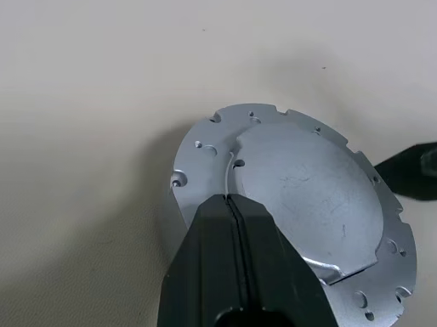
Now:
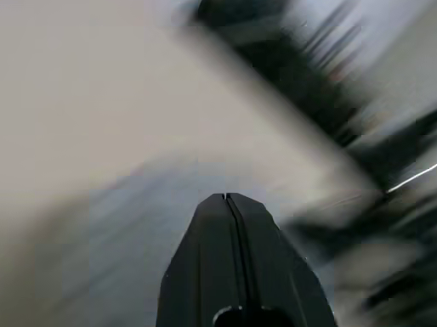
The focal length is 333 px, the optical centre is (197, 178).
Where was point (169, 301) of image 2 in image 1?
on the gripper
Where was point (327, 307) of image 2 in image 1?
on the gripper
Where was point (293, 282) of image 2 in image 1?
on the gripper
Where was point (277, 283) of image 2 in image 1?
on the gripper
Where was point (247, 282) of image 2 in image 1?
on the gripper
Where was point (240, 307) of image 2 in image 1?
on the gripper
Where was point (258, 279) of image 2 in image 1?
on the gripper
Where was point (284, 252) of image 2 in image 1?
on the gripper
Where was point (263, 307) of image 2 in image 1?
on the gripper
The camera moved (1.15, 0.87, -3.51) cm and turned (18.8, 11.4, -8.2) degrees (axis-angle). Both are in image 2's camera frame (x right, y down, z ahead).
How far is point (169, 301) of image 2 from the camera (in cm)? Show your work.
In image 1: it moves with the camera, so can't triangulate
Depth ≈ 6.1 cm
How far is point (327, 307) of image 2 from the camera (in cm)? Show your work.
In image 1: it moves with the camera, so can't triangulate
Depth ≈ 6.0 cm
